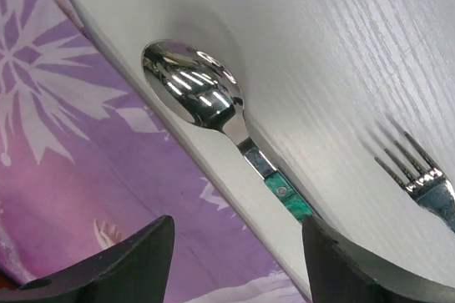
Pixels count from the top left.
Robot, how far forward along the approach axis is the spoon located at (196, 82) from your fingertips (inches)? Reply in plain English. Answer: The spoon located at (196, 82) lies ahead of the gripper tips, along the gripper axis, by 2.7 in.
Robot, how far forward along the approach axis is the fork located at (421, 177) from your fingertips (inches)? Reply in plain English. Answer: The fork located at (421, 177) lies ahead of the gripper tips, along the gripper axis, by 1.8 in.
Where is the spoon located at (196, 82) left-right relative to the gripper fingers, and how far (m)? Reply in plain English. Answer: The lateral shift required before the jaws line up with the spoon located at (196, 82) is 0.022 m left.
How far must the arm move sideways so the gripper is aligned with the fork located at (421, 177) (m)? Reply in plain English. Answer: The side offset from the fingertips to the fork located at (421, 177) works out to 0.110 m right.
